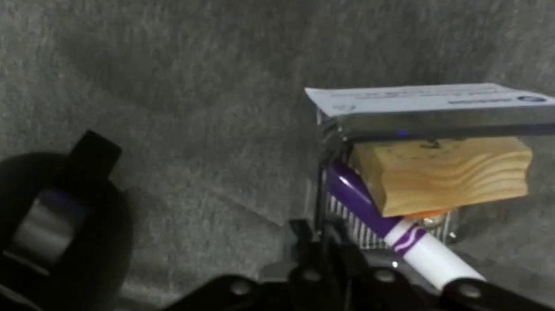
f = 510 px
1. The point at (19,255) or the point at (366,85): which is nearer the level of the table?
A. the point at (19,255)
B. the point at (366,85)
B. the point at (366,85)
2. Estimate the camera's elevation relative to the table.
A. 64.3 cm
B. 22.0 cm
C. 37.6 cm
B. 22.0 cm
